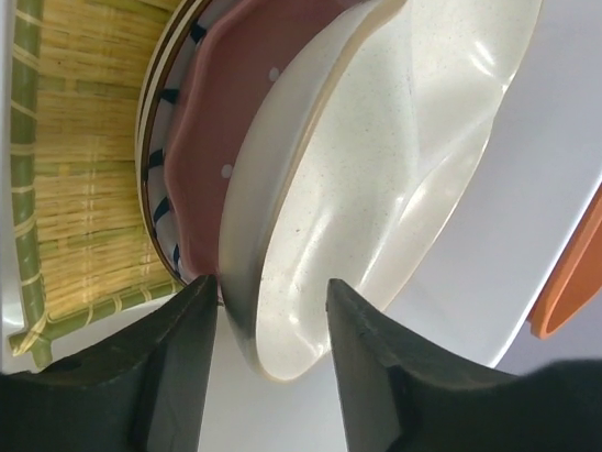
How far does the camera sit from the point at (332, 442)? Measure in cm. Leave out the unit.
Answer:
22.2
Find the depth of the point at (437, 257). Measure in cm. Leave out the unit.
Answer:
35.3
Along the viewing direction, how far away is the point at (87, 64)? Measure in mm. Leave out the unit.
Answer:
165
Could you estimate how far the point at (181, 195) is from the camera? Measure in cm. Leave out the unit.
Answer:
18.0
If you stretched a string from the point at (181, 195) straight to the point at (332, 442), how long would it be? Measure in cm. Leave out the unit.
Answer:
14.8
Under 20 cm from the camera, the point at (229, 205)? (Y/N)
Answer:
Y
